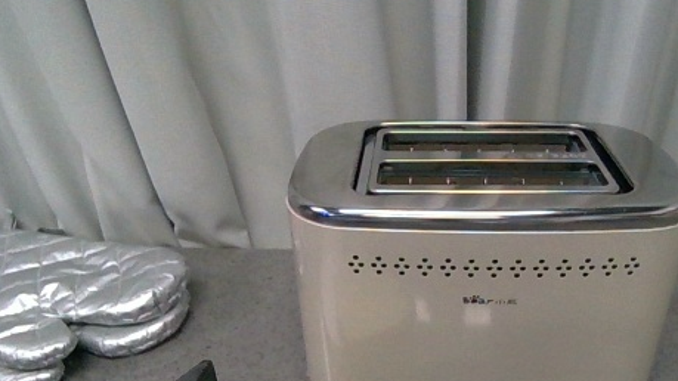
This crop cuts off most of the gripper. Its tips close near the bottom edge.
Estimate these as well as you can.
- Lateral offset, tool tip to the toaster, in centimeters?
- right: 4.0 centimeters
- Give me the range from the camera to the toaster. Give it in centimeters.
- 33.7 centimeters
